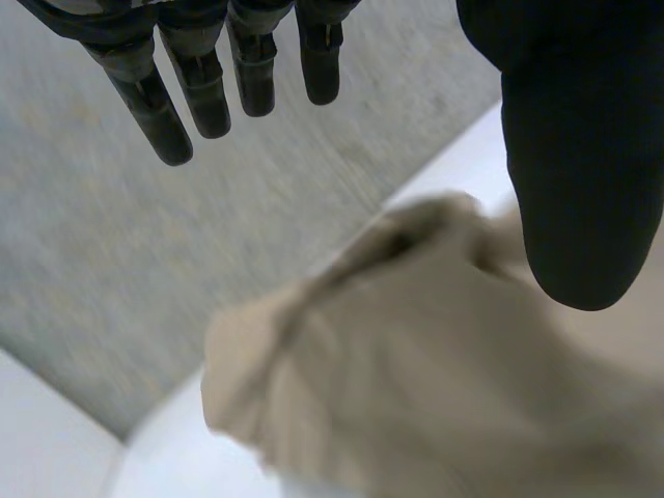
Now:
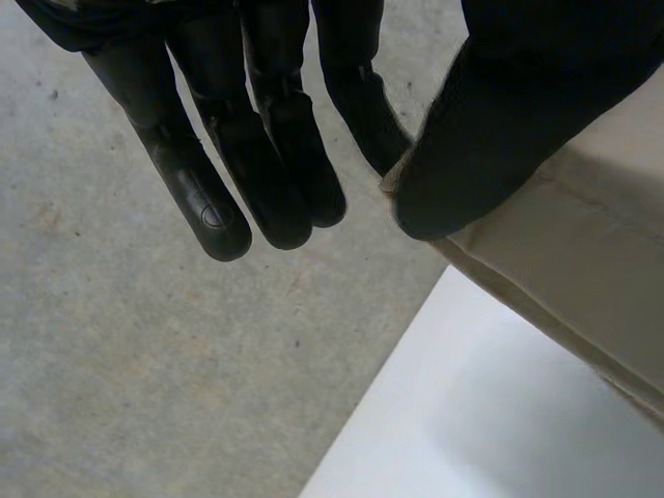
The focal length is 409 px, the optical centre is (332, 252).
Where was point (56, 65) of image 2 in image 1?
out of view
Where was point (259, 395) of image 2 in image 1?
[212, 277]
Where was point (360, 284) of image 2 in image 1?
[301, 219]
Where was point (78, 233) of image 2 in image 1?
[101, 127]
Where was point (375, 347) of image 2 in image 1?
[300, 264]
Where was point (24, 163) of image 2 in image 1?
[67, 58]
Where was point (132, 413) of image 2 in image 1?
[118, 268]
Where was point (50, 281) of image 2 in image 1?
[73, 157]
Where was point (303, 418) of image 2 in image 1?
[239, 299]
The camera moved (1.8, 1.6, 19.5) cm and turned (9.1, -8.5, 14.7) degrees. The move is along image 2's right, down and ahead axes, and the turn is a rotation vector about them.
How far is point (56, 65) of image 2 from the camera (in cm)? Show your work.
Match in image 1: out of view, so can't triangulate
Depth ≈ 45.8 cm
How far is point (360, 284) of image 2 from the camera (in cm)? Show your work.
Match in image 1: (301, 219)
Lens distortion: small
Corrected for the turn = (301, 219) rotated by (-9.1, 8.5, -14.7) degrees = (362, 285)
Parallax in x = 362 - 360 = 2 px, too small to triangulate
Depth ≈ 49.2 cm
